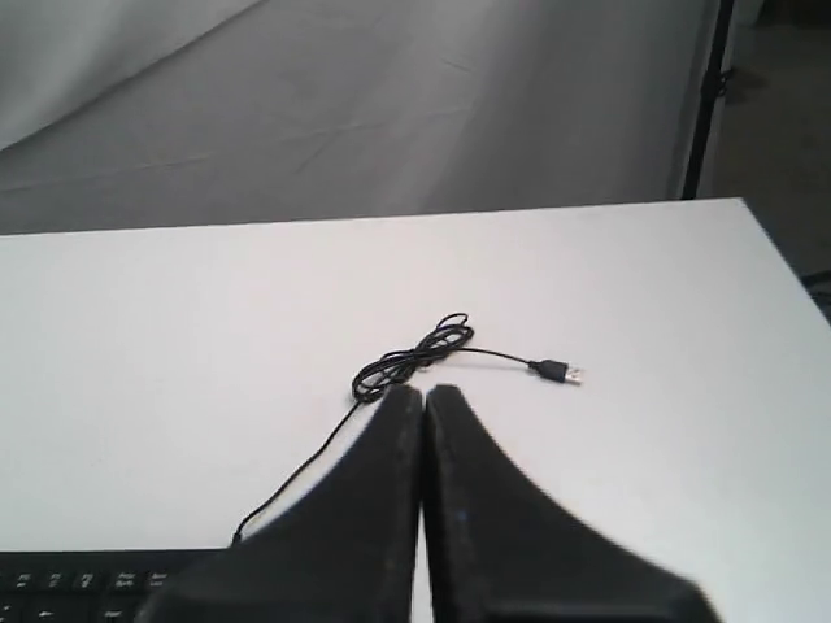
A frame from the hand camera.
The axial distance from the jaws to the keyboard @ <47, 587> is 18.4 cm.
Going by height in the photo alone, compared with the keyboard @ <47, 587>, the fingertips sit higher.
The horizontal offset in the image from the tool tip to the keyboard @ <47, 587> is 20.7 cm left.
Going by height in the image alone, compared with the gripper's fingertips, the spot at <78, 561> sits lower.
